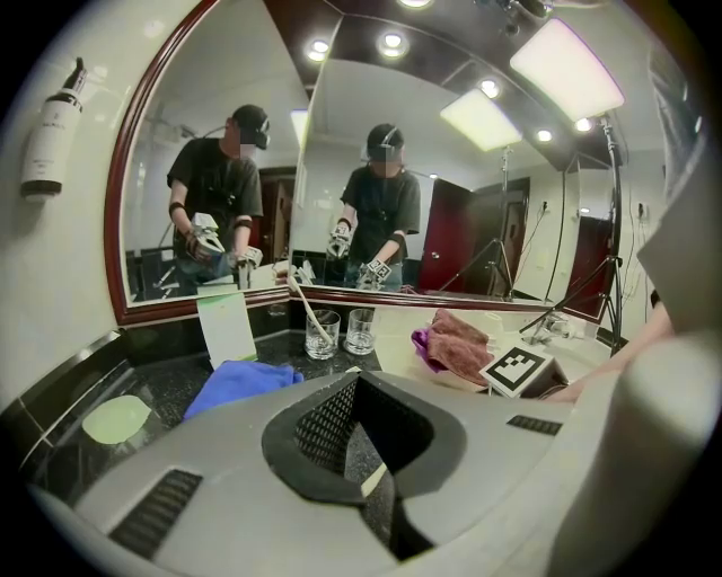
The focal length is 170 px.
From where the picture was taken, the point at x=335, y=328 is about 36.8cm away.
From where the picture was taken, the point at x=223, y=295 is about 27.9cm away.
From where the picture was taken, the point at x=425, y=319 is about 49.8cm away.
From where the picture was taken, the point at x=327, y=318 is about 39.9cm away.
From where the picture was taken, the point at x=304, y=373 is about 31.5cm away.
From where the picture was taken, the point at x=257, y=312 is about 37.0cm away.
